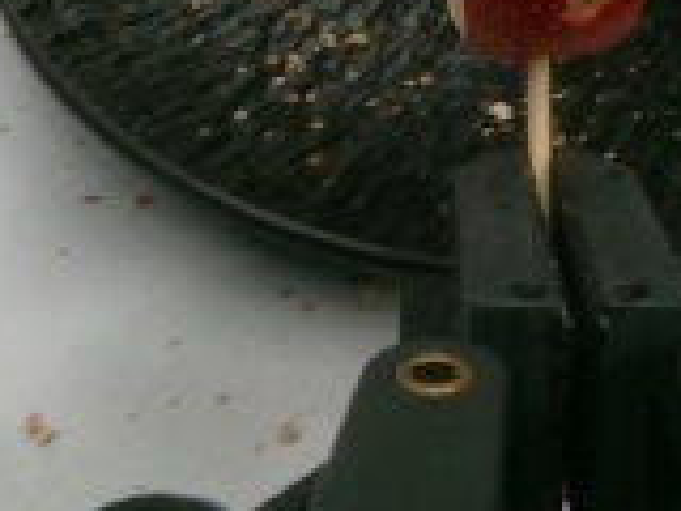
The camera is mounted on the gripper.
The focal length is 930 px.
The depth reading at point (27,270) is 6.7 inches.
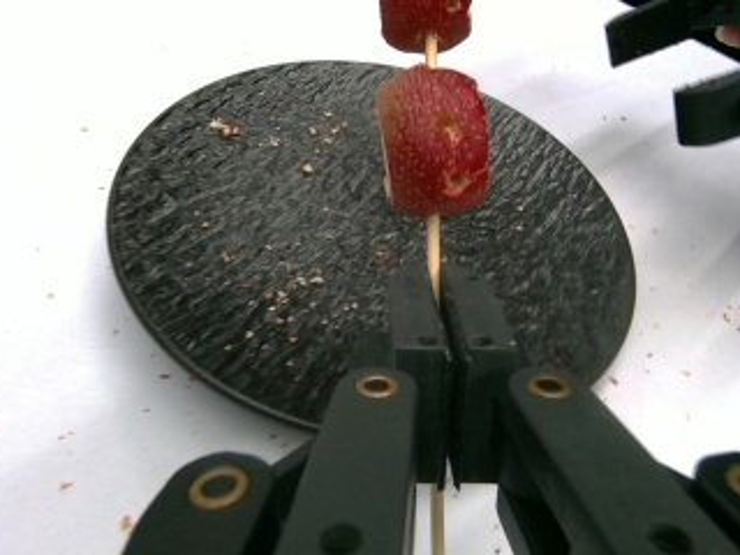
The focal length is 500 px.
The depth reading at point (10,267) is 7.3 inches.
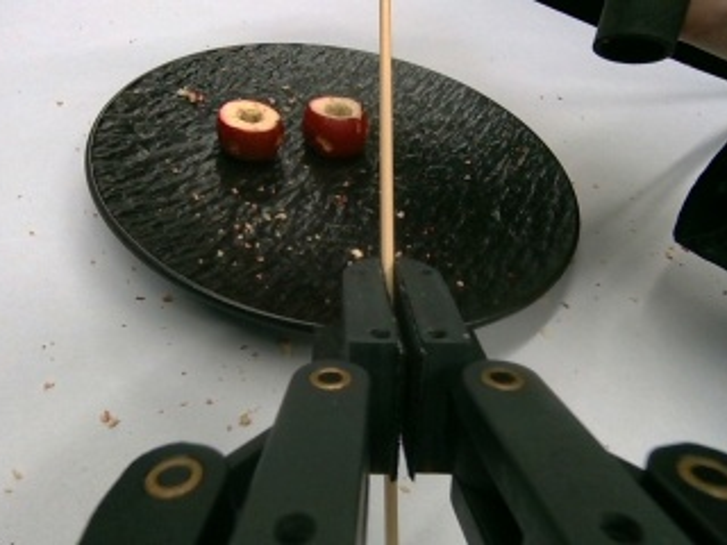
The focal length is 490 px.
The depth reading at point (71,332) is 6.1 inches.
